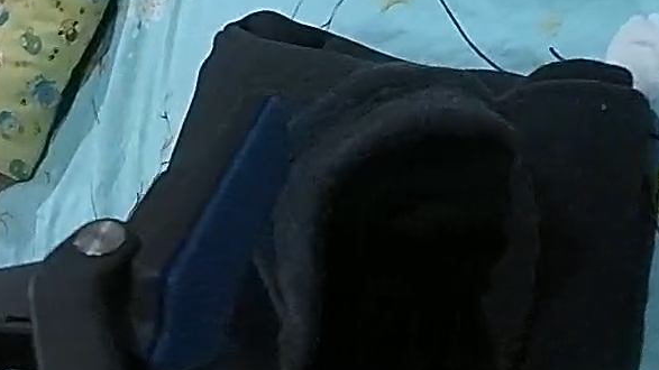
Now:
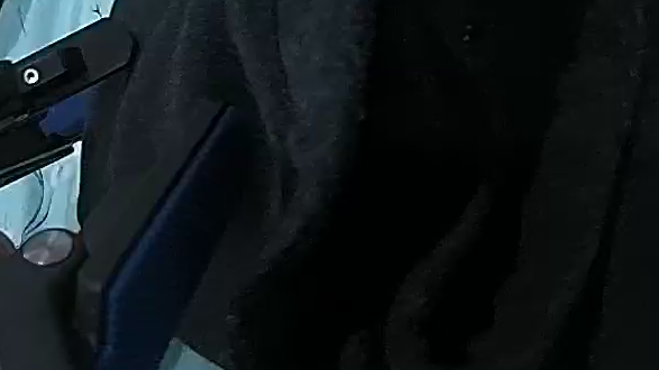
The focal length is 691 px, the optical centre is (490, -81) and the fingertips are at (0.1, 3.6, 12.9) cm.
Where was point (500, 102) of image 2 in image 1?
[418, 330]
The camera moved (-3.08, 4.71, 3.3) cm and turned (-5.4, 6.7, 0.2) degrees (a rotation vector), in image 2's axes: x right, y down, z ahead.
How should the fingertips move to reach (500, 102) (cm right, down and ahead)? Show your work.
Match in image 1: (418, 330)
Lens distortion: noticeable, but triangulation still works here
With the camera's turn undone = (418, 330) rotated by (5.4, -6.7, -0.2) degrees = (342, 253)
Parallax in x = 342 - 500 = -158 px
Pixels from centre = 342 - 490 = -148 px
Depth = (focal length × move right - pixels from centre × move ahead) / parallax = (691 × (-3.08) - (-148) × 3.3) / (-158) = (-2128.28 - (-488.4)) / (-158) = -1639.88 / (-158) = 10.4 cm
Right of the camera = (x - centre x) × depth / focal length = (500 - 490) × 10.4 / 691 = 0.2 cm
Down from the camera = (y - centre y) × depth / focal length = (102 - (-81)) × 10.4 / 691 = 2.8 cm
Offset = (right, down, depth) - fingertips = (0.2, 2.8, 10.4) - (0.1, 3.6, 12.9) = (0.1, -0.8, -2.5) cm
Between the fingers? maybe
